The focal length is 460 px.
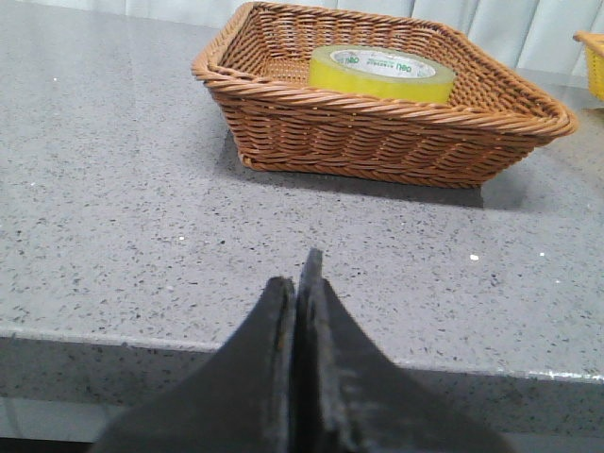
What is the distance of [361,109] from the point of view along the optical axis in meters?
0.261

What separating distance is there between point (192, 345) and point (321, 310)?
0.364 feet

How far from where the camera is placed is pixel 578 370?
0.195 metres

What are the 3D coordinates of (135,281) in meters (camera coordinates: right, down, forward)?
(-0.075, 0.034, 0.209)

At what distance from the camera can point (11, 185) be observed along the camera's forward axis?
0.264 m

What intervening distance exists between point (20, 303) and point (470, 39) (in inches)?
28.83

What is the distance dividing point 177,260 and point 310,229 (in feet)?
0.251

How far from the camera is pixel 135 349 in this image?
0.589 ft

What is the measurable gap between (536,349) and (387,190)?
0.142m

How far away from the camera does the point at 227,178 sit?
0.302 metres

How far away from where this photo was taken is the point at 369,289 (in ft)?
0.733

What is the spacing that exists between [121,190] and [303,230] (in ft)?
0.364

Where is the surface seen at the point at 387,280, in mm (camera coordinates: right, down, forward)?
(42, 37, 231)

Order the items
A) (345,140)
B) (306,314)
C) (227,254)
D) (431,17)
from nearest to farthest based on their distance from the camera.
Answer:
(306,314) → (227,254) → (345,140) → (431,17)

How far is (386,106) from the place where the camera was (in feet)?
0.857

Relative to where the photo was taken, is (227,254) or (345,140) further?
(345,140)

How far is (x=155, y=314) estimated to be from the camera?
0.193 metres

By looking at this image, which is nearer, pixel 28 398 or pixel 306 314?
pixel 306 314

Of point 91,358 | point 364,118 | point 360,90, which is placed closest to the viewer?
point 91,358

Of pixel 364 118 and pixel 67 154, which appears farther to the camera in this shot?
pixel 67 154

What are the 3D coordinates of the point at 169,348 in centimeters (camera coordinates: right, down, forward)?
(-5.2, 5.6, 18.0)

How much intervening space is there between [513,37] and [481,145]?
560 mm

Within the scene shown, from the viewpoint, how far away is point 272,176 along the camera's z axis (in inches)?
12.30
